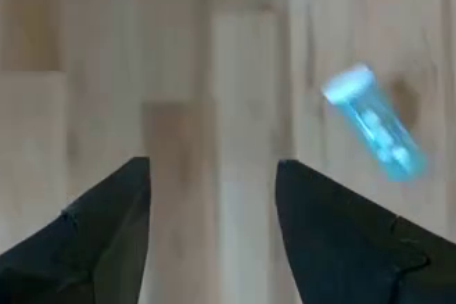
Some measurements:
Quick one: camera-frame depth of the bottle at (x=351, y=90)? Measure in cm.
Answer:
about 25.6 centimeters
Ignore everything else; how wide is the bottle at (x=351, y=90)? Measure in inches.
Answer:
about 0.9 inches
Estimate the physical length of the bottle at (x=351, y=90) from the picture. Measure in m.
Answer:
about 0.074 meters
